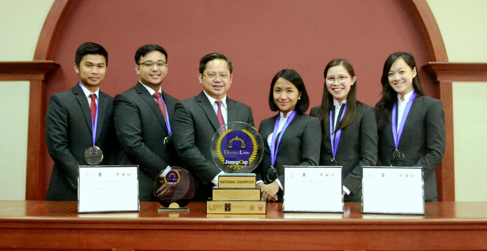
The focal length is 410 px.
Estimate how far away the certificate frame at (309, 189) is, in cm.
176.4
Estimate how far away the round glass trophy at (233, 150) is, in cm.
186.3
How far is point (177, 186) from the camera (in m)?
1.814
